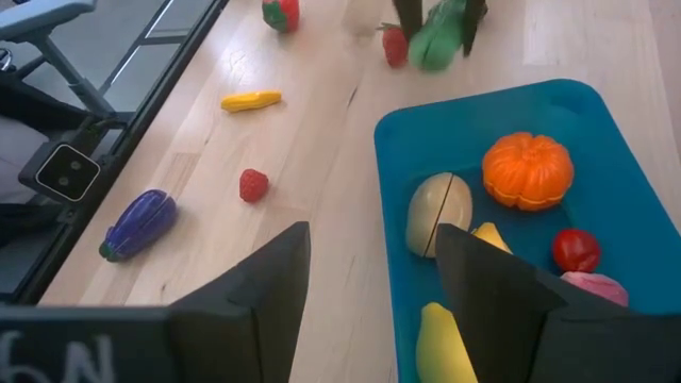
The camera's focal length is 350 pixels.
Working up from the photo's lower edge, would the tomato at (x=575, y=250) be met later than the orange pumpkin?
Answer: no
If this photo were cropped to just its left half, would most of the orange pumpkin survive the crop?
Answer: no
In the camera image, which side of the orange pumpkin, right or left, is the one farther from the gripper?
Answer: right
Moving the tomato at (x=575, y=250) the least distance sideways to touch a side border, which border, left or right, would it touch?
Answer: right
